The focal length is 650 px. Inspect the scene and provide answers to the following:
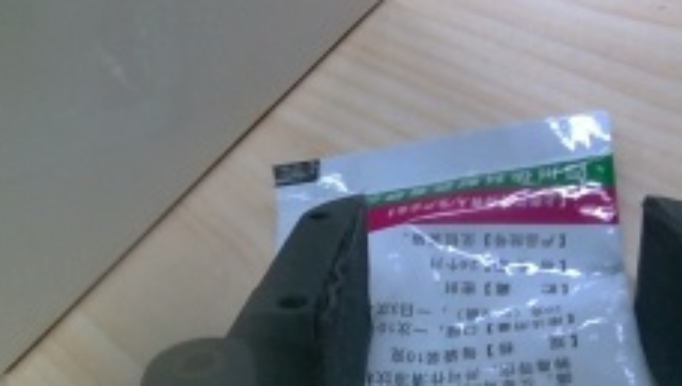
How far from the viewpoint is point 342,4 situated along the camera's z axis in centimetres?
15.9

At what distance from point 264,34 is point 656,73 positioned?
0.09 meters

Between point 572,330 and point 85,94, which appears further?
point 85,94

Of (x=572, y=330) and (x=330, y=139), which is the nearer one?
(x=572, y=330)

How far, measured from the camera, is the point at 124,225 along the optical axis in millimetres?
144

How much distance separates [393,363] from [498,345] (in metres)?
0.02

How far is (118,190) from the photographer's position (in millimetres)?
139

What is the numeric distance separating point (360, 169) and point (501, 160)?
2.9cm

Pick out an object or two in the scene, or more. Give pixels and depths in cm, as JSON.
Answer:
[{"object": "flat silver printed sachet", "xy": [495, 300], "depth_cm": 10.5}]

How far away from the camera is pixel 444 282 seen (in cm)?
10.0

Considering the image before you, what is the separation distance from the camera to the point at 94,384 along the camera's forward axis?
13.1 centimetres

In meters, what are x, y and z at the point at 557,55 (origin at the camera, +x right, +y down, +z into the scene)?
(0.049, -0.031, 0.140)

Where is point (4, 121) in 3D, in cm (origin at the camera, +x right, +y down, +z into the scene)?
(-5.5, -1.2, 11.9)

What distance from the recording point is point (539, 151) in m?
0.12

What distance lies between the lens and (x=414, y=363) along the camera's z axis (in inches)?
3.70

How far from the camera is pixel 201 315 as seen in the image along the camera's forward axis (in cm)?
13.2

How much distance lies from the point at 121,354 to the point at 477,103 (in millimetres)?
88

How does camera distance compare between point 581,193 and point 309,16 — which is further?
point 309,16
